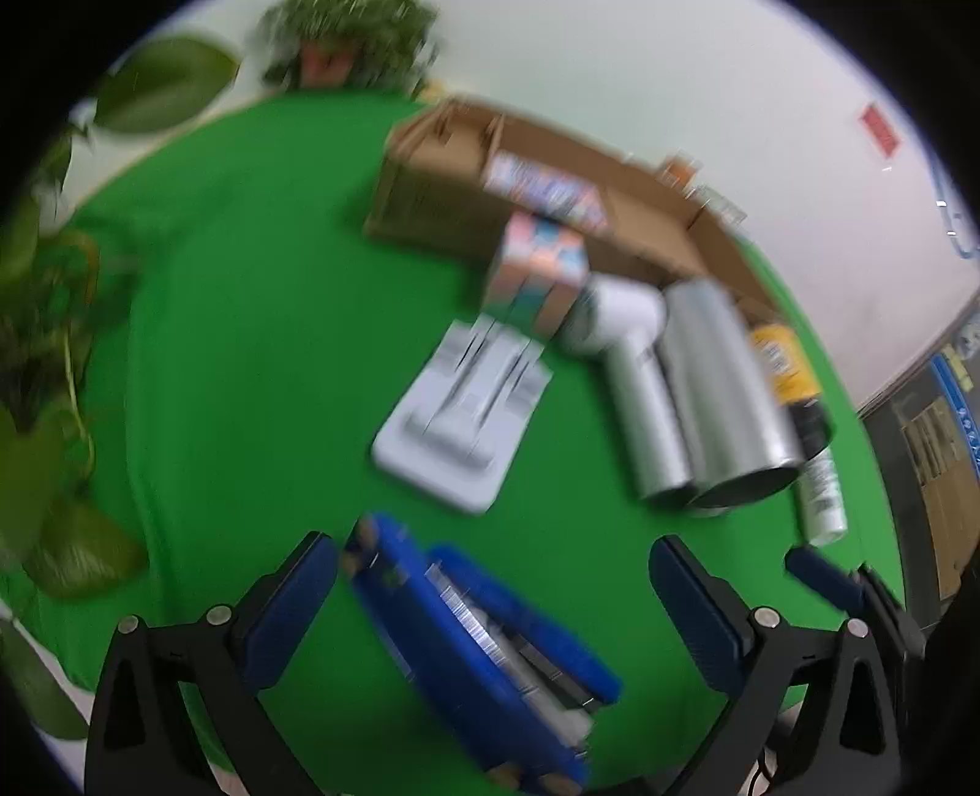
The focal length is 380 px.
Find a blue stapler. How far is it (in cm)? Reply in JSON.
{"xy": [471, 643], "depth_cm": 10.5}
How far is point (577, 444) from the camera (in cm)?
22.6
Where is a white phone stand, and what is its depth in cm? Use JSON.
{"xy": [466, 415], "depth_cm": 19.1}
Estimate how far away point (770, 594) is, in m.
0.21
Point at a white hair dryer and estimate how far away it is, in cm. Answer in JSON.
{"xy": [630, 362], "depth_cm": 23.4}
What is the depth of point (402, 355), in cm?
22.1
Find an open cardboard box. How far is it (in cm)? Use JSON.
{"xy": [442, 182], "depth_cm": 23.2}
